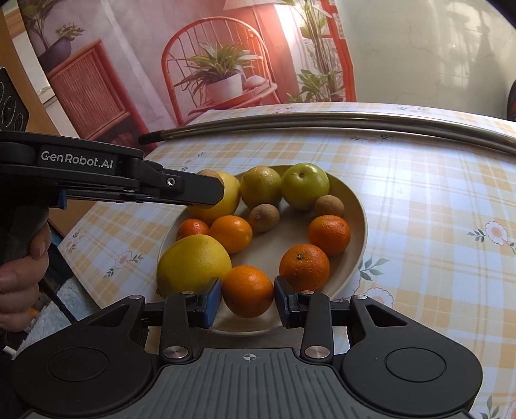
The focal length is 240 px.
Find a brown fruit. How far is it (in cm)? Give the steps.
Location: (264, 216)
Edges: (257, 206), (270, 229)
Size in pixels = √((270 − 257)² + (229 − 206)²) = 26 px
Real size ≈ 2.4 cm
Depth = focal length × real size ÷ size in pixels = 240 × 2.4 ÷ 26 = 22.2 cm
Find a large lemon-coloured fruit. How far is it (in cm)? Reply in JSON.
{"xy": [197, 258], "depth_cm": 16.9}
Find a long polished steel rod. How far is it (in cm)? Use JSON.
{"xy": [407, 124], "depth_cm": 27.3}
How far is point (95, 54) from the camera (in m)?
0.486
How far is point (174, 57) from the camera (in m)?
0.625
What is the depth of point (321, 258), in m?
0.166
